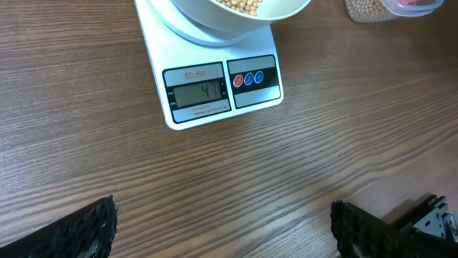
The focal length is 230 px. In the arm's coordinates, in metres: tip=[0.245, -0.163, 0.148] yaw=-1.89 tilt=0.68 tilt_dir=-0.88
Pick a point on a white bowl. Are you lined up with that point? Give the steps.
White bowl: at (205, 11)
Going straight down, the gripper lands at: (167, 176)
Error right in the picture ≈ 0.012 m
Error up in the picture ≈ 0.137 m
Picture right, in the arm's axes = (cos(yaw), sin(yaw)) = (cos(-1.89), sin(-1.89)) = (-0.314, -0.949)
Picture up, in the arm's axes = (-sin(yaw), cos(yaw)) = (0.949, -0.314)
Move = error right * picture right + error up * picture up = 0.012 * (-0.314, -0.949) + 0.137 * (0.949, -0.314) = (0.126, -0.054) m
New position = tip + move = (0.245, -0.163) + (0.126, -0.054) = (0.371, -0.217) m
Length of the move = sqrt(0.126^2 + (-0.054)^2) = 0.137 m
Lined up (within 0.02 m)? 0.137 >= 0.02, so no
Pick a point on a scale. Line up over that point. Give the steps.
Scale: at (217, 69)
Going straight down, the gripper lands at: (167, 176)
Error right in the picture ≈ 0.046 m
Error up in the picture ≈ 0.116 m
Picture right, in the arm's axes = (cos(yaw), sin(yaw)) = (cos(-1.89), sin(-1.89)) = (-0.314, -0.949)
Picture up, in the arm's axes = (-sin(yaw), cos(yaw)) = (0.949, -0.314)
Move = error right * picture right + error up * picture up = 0.046 * (-0.314, -0.949) + 0.116 * (0.949, -0.314) = (0.096, -0.080) m
New position = tip + move = (0.245, -0.163) + (0.096, -0.080) = (0.341, -0.243) m
Length of the move = sqrt(0.096^2 + (-0.080)^2) = 0.125 m
Lined up to begin with (within 0.02 m)? 0.125 >= 0.02, so no
